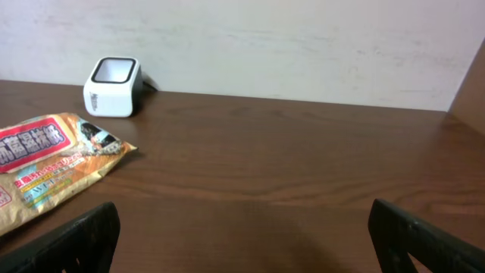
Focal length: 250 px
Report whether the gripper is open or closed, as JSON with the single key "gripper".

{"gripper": "open"}

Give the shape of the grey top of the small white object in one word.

square

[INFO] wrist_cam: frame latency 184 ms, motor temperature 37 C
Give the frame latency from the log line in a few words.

184 ms

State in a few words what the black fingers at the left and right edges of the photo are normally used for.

gripping and holding objects

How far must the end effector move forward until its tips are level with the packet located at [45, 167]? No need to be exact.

About 7 inches along the axis.

